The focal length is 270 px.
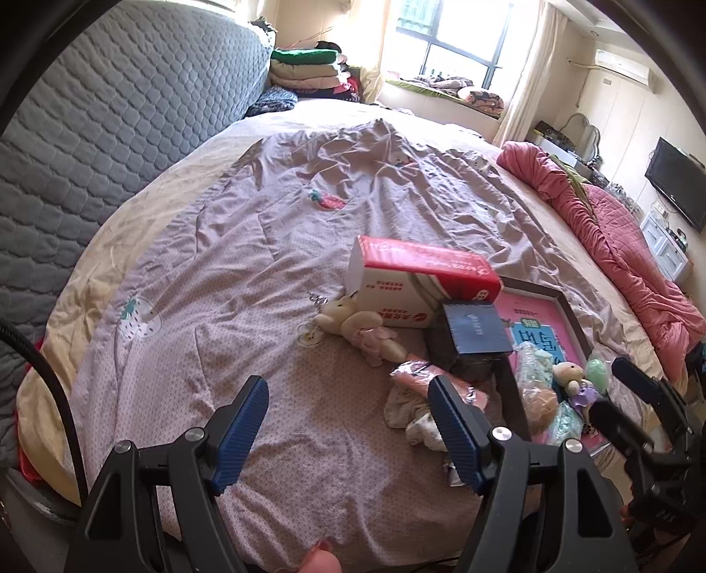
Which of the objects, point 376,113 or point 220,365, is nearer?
point 220,365

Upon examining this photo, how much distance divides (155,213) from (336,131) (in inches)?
20.82

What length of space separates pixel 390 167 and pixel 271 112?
830 mm

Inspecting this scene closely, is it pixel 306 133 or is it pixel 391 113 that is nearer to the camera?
pixel 306 133

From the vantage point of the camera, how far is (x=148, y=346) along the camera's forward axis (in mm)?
234

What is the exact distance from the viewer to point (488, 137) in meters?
2.39

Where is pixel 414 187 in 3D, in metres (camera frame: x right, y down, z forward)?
(0.148, -0.282, 0.574)

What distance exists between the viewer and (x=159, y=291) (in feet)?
0.90

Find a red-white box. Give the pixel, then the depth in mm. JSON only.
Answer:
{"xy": [414, 282], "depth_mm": 278}

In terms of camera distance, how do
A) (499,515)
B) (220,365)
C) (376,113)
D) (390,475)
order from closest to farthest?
1. (499,515)
2. (390,475)
3. (220,365)
4. (376,113)

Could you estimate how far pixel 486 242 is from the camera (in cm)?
49.2

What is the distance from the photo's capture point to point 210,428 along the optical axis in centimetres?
7.6

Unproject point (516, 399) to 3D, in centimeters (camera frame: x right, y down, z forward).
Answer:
(18.6, 10.2, 24.9)

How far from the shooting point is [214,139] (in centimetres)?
65.5

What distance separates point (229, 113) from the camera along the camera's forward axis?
79.4cm

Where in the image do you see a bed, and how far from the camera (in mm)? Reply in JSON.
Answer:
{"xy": [247, 282], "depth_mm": 321}

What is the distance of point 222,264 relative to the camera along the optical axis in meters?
0.33

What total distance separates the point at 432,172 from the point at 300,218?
0.48 meters

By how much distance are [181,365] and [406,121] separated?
4.962ft
